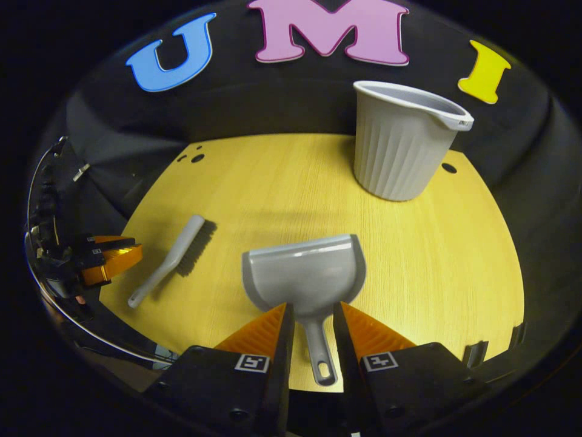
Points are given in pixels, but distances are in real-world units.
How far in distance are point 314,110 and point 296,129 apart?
4.09 inches

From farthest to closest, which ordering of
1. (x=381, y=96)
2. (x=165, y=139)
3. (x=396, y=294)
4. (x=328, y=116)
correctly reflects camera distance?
(x=165, y=139)
(x=328, y=116)
(x=396, y=294)
(x=381, y=96)

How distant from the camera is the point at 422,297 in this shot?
23.6 cm

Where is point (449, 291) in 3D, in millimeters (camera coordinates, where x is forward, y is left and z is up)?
(225, -267, -140)

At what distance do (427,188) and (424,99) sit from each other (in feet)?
0.789

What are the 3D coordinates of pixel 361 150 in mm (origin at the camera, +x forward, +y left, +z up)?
(328, -129, 148)

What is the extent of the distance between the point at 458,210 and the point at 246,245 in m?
0.472

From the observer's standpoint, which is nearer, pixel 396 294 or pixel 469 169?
pixel 396 294

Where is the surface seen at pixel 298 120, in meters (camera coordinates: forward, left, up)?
(0.511, -0.016, 0.332)

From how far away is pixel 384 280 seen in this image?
0.897ft

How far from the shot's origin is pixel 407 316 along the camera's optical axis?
0.739 ft

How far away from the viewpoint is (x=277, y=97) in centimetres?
43.6

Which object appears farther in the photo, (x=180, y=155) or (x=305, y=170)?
(x=180, y=155)

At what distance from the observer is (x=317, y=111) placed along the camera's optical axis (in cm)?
46.4

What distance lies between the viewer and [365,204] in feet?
1.234

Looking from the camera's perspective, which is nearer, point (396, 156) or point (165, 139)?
point (396, 156)

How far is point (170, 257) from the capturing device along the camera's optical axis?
29.8 centimetres

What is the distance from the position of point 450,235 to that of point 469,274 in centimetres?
10.1

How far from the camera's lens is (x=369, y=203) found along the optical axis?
1.234 feet

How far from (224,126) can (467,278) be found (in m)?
0.818

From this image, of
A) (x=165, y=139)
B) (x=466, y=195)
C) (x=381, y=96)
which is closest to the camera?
(x=381, y=96)

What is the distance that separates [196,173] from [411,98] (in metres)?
0.618

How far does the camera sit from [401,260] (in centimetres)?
28.8
